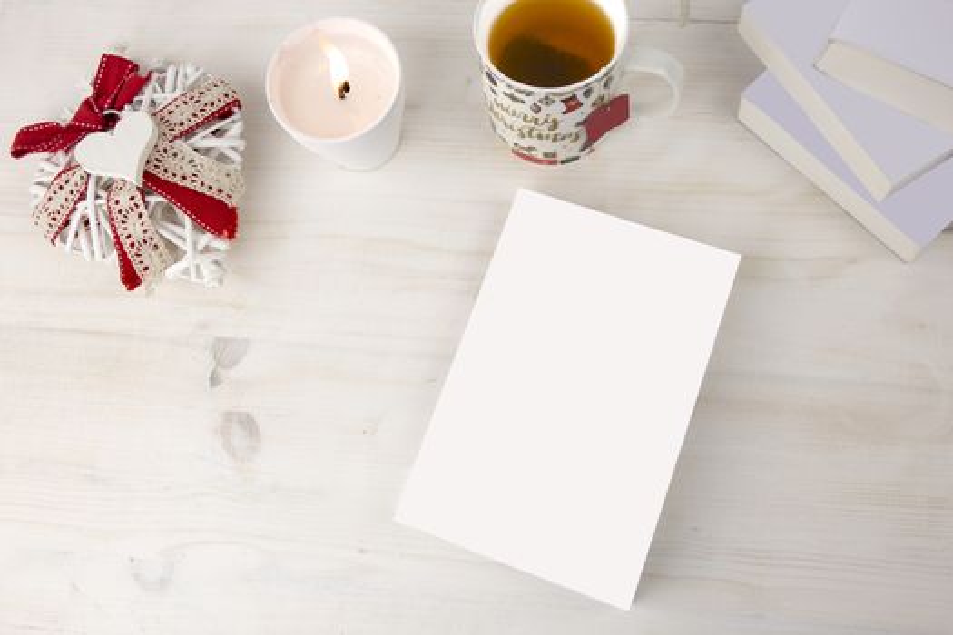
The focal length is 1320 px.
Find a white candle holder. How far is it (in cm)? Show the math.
Position in the image: (338, 106)
Opposite edges: (302, 28), (382, 164)
Size in pixels = sqrt((382 - 302)^2 + (164 - 28)^2) = 158 px
Actual size ≈ 9.3 cm
Distance from the camera = focal length * actual size / size in pixels = 1320 * 9.3 / 158 = 77.7 cm
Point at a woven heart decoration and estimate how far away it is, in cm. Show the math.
Position in the image: (142, 173)
Opposite edges: (140, 285), (144, 73)
Size in pixels = sqrt((144 - 140)^2 + (285 - 73)^2) = 212 px
Actual size ≈ 12.4 cm
Distance from the camera = focal length * actual size / size in pixels = 1320 * 12.4 / 212 = 77.2 cm
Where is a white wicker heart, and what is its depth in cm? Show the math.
Position in the image: (164, 216)
Opposite edges: (113, 265), (207, 75)
Size in pixels = sqrt((207 - 113)^2 + (265 - 75)^2) = 212 px
Actual size ≈ 12.5 cm
Distance from the camera = focal length * actual size / size in pixels = 1320 * 12.5 / 212 = 77.8 cm
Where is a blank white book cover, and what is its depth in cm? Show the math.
Position in the image: (570, 398)
Opposite edges: (512, 565), (632, 224)
Size in pixels = sqrt((632 - 512)^2 + (565 - 224)^2) = 361 px
Actual size ≈ 20.5 cm
Distance from the camera = focal length * actual size / size in pixels = 1320 * 20.5 / 361 = 75.0 cm
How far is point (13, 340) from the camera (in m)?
0.811
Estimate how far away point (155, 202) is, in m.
0.768
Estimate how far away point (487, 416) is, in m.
0.753
